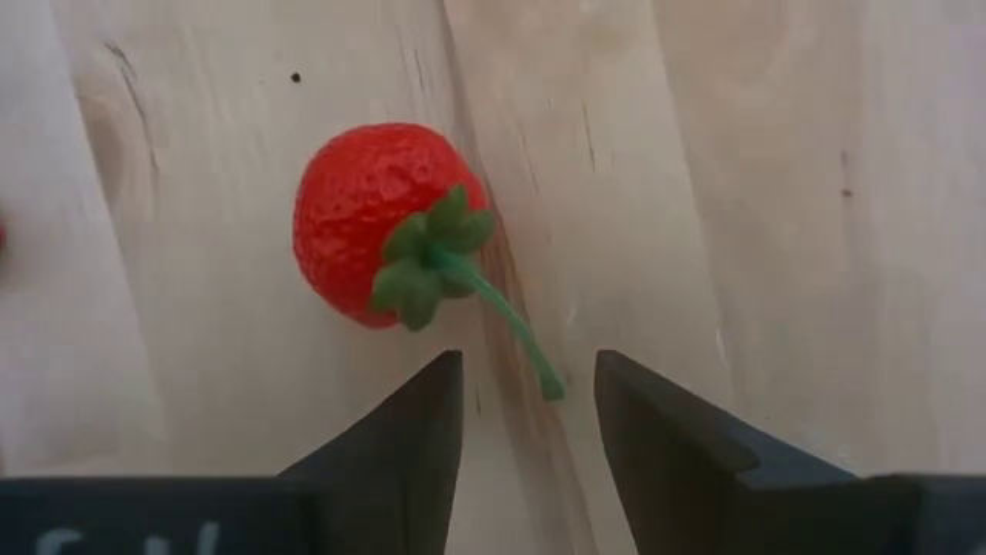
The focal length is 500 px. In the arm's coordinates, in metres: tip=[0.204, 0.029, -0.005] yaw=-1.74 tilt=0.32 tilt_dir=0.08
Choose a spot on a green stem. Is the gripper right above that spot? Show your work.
Green stem: at (509, 315)
Where the gripper would land: (537, 356)
Gap right in the picture: about -0.007 m
Gap up in the picture: about 0.011 m
Picture right, in the arm's axes = (cos(yaw), sin(yaw)) = (cos(-1.74), sin(-1.74)) = (-0.168, -0.986)
Picture up, in the arm's axes = (-sin(yaw), cos(yaw)) = (0.986, -0.168)
Move = gap right * picture right + gap up * picture up = -0.007 * (-0.168, -0.986) + 0.011 * (0.986, -0.168) = (0.012, 0.005) m
New position = tip + move = (0.204, 0.029) + (0.012, 0.005) = (0.216, 0.034) m
Length of the move = sqrt(0.012^2 + 0.005^2) = 0.013 m
Lined up (within 0.02 m)? 0.013 < 0.02, so yes
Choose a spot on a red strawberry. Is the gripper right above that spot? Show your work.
Red strawberry: at (385, 224)
Where the gripper would land: (537, 356)
Gap right in the picture: about -0.027 m
Gap up in the picture: about 0.029 m
Picture right, in the arm's axes = (cos(yaw), sin(yaw)) = (cos(-1.74), sin(-1.74)) = (-0.168, -0.986)
Picture up, in the arm's axes = (-sin(yaw), cos(yaw)) = (0.986, -0.168)
Move = gap right * picture right + gap up * picture up = -0.027 * (-0.168, -0.986) + 0.029 * (0.986, -0.168) = (0.033, 0.022) m
New position = tip + move = (0.204, 0.029) + (0.033, 0.022) = (0.237, 0.051) m
Length of the move = sqrt(0.033^2 + 0.022^2) = 0.040 m
Lined up (within 0.02 m)? 0.040 >= 0.02, so no
